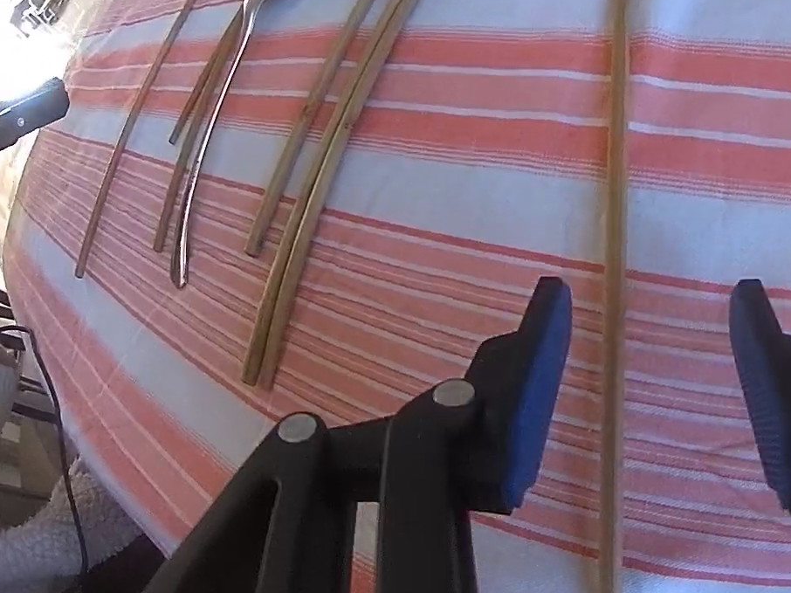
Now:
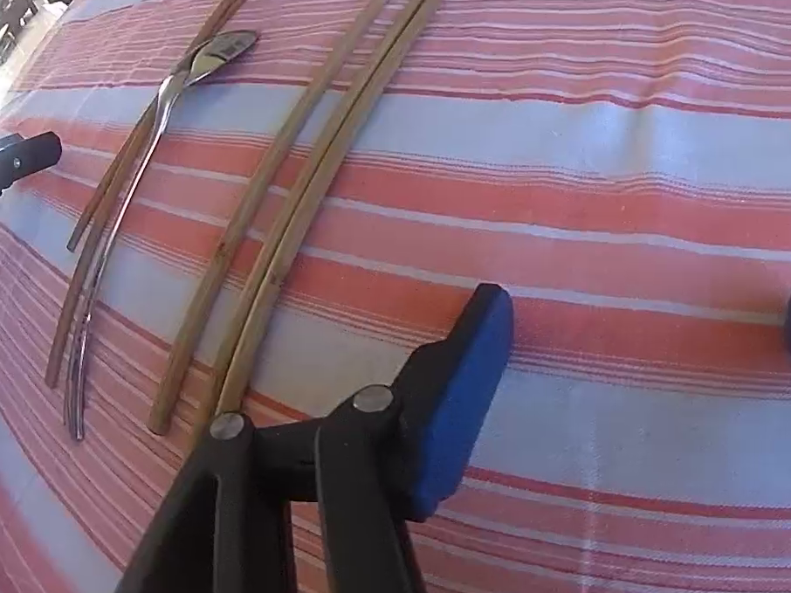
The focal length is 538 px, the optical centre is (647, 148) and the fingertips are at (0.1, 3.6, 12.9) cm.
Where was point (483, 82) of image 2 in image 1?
out of view
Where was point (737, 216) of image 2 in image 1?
[694, 59]
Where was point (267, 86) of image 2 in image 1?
out of view
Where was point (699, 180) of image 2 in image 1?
[666, 33]
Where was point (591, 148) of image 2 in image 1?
[586, 13]
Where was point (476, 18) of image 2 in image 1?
out of view
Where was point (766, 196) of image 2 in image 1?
[718, 45]
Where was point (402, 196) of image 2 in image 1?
[445, 56]
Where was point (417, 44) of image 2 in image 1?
out of view
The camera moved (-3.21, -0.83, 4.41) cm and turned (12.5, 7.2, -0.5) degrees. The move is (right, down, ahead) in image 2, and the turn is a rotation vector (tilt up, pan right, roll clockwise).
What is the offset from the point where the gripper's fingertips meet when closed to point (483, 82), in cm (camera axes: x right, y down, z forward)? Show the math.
In image 1: out of view, so can't triangulate
Estimated depth ≈ 16.9 cm
Right of the camera ≈ -5.4 cm
Down from the camera ≈ -2.2 cm
From the fingertips = (right, down, depth) − fingertips = (-5.4, -2.2, 16.9) − (0.1, 3.6, 12.9) = (-5.5, -5.8, 4.0) cm
Between the fingers? no
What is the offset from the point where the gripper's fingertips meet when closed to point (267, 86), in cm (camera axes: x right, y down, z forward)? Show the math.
In image 1: out of view, so can't triangulate
Estimated depth ≈ 17.2 cm
Right of the camera ≈ -14.9 cm
Down from the camera ≈ -2.5 cm
From the fingertips = (right, down, depth) − fingertips = (-14.9, -2.5, 17.2) − (0.1, 3.6, 12.9) = (-15.0, -6.1, 4.3) cm
Between the fingers? no
